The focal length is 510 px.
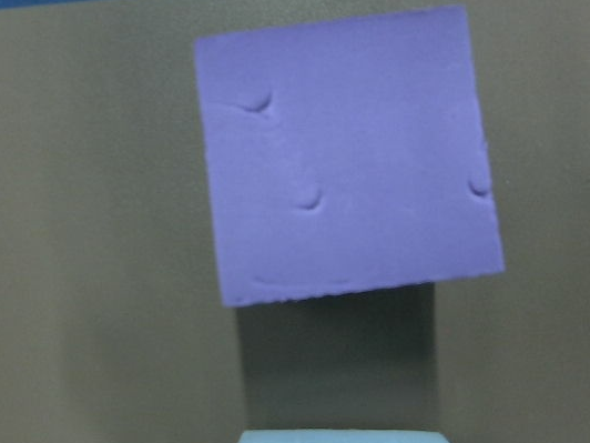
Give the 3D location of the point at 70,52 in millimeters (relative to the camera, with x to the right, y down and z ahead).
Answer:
(-77, -58, 177)

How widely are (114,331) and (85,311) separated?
0.012 meters

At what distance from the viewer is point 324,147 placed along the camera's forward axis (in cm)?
11.2

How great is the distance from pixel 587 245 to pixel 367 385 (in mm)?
86

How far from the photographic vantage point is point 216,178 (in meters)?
0.112

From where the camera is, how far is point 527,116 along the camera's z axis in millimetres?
172

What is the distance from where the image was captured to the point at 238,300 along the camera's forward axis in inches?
4.33

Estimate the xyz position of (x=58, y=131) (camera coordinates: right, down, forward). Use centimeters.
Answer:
(-8.1, -3.1, 17.6)

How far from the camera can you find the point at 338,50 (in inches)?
4.49

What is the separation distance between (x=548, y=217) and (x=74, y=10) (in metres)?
0.175

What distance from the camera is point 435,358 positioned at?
0.550 feet

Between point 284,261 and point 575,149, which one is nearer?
point 284,261

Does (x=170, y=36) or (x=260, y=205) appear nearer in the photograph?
(x=260, y=205)

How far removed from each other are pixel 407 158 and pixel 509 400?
10.2cm

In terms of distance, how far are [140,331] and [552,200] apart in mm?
144

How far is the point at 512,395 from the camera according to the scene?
6.54 inches

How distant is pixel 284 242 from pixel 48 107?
114 millimetres

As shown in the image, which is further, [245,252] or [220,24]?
[220,24]

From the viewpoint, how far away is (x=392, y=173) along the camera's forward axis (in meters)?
0.111

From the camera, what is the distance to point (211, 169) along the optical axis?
112mm

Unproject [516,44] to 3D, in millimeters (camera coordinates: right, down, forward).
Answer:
(75, -60, 174)
